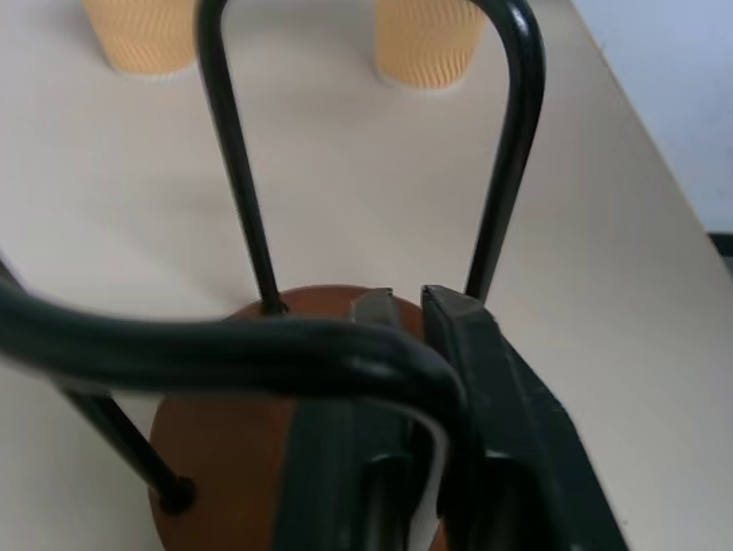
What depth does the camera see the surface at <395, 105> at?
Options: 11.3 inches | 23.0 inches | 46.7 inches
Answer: 11.3 inches
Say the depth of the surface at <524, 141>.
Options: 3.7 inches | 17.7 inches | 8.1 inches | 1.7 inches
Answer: 3.7 inches
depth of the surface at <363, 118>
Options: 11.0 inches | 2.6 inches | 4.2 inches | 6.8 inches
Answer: 11.0 inches
